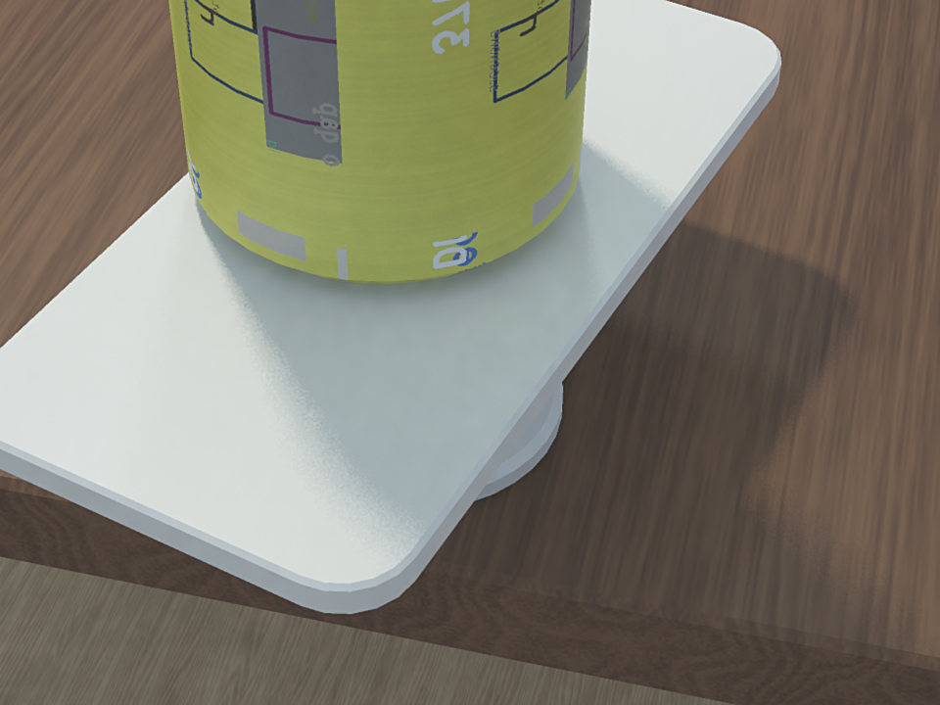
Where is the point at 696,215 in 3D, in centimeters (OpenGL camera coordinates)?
(5.9, 3.5, -49.0)

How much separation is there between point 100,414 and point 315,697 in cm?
104.0

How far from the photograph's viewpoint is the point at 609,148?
41.1cm

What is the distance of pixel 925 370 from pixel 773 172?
0.080m

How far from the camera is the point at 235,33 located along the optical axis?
34.0cm

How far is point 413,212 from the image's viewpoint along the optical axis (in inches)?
14.12

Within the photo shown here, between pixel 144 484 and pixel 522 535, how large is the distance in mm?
101

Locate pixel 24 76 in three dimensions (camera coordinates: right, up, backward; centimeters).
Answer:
(-12.5, 7.8, -53.1)

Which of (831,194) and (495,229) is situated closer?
(495,229)

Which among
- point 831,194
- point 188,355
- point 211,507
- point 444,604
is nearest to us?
point 211,507

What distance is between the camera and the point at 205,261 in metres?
0.383

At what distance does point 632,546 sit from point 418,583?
0.154 ft

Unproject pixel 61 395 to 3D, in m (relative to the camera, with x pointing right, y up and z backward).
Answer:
(-0.077, -0.008, -0.355)

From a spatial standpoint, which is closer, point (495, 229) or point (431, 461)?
point (431, 461)

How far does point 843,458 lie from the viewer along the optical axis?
42.8 cm

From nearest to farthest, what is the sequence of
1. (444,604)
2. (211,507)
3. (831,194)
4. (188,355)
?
(211,507) → (188,355) → (444,604) → (831,194)

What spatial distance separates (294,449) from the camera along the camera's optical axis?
345mm

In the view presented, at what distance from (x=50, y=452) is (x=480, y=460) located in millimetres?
78

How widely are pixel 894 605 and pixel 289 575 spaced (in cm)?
14.2

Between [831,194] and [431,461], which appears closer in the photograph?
[431,461]

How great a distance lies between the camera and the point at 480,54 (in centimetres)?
33.9

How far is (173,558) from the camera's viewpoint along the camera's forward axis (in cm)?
42.4

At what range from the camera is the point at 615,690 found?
1.370m
